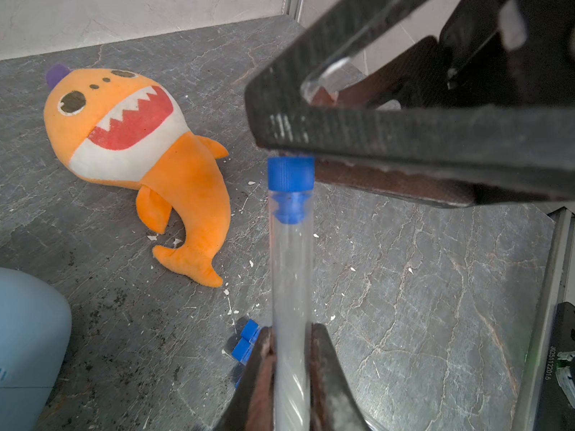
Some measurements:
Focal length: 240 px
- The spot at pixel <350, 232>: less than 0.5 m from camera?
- Yes
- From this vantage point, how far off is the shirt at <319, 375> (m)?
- No shirt in view, so I can't say.
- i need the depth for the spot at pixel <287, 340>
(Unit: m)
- I'd say 0.085 m.
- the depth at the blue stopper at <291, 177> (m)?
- The camera is 0.075 m from the blue stopper at <291, 177>.
